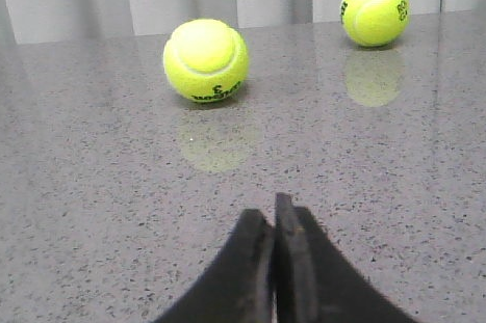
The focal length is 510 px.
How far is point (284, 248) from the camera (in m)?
0.103
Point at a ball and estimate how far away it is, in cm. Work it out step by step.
Location: (205, 54)
Endpoints: (163, 60), (248, 60)
Size in pixels = 248 - 163 = 85 px
Physical size ~ 6.6 cm
Depth = focal length * physical size / size in pixels = 510 * 6.6 / 85 = 39.6 cm
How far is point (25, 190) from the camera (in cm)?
31.5
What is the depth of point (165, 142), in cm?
35.9
